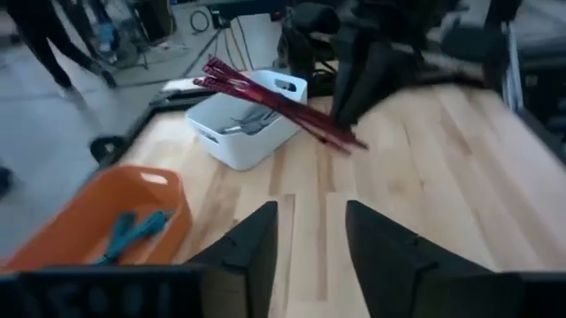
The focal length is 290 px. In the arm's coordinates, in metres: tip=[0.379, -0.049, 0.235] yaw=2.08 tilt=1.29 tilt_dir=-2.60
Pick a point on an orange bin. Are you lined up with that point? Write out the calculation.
Orange bin: pixel (142, 190)
Where the gripper would land if it went straight down: below the image
Gap right in the image ≈ -0.254 m
Gap up in the image ≈ 0.247 m
Image right, in the arm's axes = (cos(yaw), sin(yaw)) = (cos(2.08), sin(2.08)) = (-0.487, 0.873)
Image up, in the arm's axes = (-sin(yaw), cos(yaw)) = (-0.873, -0.487)
Move = gap right × image right + gap up × image up = -0.254 × (-0.487, 0.873) + 0.247 × (-0.873, -0.487) = (-0.092, -0.342) m
New position = tip + move = (0.379, -0.049) + (-0.092, -0.342) = (0.287, -0.391) m
Length of the move = √((-0.092)² + (-0.342)²) = 0.354 m
Lined up (within 0.02 m)? 0.354 ≥ 0.02, so no
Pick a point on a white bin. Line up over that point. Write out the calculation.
White bin: pixel (240, 149)
Where the gripper would land if it went straight down: below the image
Gap right in the image ≈ -0.102 m
Gap up in the image ≈ 0.295 m
Image right, in the arm's axes = (cos(yaw), sin(yaw)) = (cos(2.08), sin(2.08)) = (-0.487, 0.873)
Image up, in the arm's axes = (-sin(yaw), cos(yaw)) = (-0.873, -0.487)
Move = gap right × image right + gap up × image up = -0.102 × (-0.487, 0.873) + 0.295 × (-0.873, -0.487) = (-0.208, -0.233) m
New position = tip + move = (0.379, -0.049) + (-0.208, -0.233) = (0.171, -0.282) m
Length of the move = √((-0.208)² + (-0.233)²) = 0.312 m
Lined up to begin with (within 0.02 m)? 0.312 ≥ 0.02, so no
